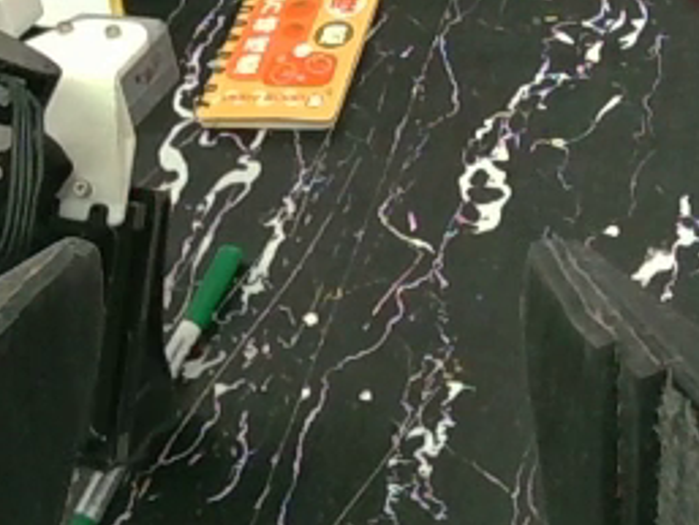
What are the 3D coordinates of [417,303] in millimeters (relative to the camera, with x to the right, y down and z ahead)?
(29, 17, 466)

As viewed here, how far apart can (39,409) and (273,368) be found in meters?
0.35

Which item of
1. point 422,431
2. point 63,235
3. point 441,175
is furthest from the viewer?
point 441,175

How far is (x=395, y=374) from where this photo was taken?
0.45 metres

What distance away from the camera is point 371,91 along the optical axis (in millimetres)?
550

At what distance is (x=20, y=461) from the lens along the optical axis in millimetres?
113

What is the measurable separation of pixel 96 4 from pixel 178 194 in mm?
126

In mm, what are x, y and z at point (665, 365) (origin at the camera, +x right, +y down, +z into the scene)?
(28, 9, 94)

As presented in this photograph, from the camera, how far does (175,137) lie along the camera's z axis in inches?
22.55

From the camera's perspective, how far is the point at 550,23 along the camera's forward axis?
1.780 ft

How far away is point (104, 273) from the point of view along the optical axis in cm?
36.4

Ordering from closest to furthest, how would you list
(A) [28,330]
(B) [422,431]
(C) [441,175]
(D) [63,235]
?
(A) [28,330] < (D) [63,235] < (B) [422,431] < (C) [441,175]

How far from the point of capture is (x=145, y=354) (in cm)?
41.6

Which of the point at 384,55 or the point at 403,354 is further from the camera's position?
the point at 384,55

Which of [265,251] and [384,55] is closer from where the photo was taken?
[265,251]

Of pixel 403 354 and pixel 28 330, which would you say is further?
pixel 403 354

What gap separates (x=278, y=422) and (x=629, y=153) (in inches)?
7.69

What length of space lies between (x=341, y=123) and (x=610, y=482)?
0.45 meters

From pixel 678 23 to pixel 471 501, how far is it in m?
0.26

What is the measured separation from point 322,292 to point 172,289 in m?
0.07

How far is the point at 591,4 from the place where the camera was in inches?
21.34

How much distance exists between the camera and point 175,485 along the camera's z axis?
449 millimetres

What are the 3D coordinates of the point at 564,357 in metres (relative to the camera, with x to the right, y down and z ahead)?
(0.024, 0.010, 0.122)
